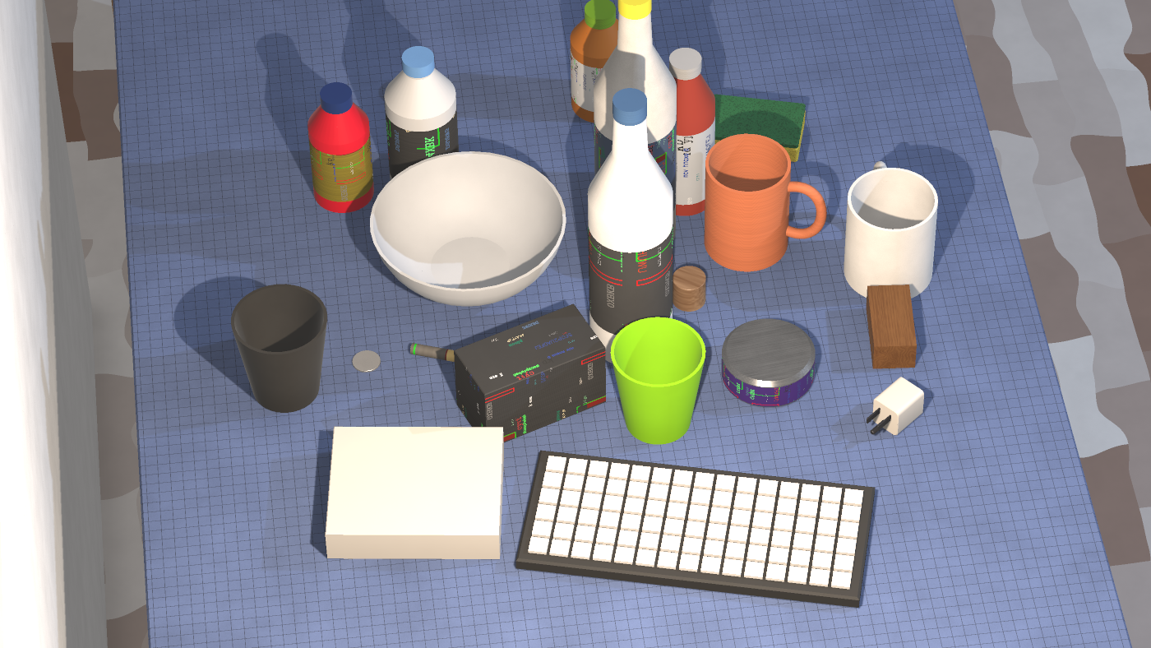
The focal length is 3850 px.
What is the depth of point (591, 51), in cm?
368.9
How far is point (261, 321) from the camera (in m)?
3.497
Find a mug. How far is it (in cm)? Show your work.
Location: (890, 230)
Edges: (888, 285), (894, 167)
Span in pixels = √((894 - 888)² + (285 - 167)²) = 118 px
Real span ≈ 11.0 cm
Depth = focal length · real span / span in pixels = 3850 · 11.0 / 118 = 358.9 cm
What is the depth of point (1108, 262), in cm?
448.5
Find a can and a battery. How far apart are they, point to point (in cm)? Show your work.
Can: pixel (768, 363), depth ≈ 348.6 cm
Battery: pixel (432, 352), depth ≈ 353.6 cm
Difference in the image plane ≈ 30.6 cm
Depth difference = 353.6 - 348.6 = 5.0 cm
Straight-line distance = √(difference in the image plane² + depth difference²) = √(30.6² + 5.0²) = 31.0 cm
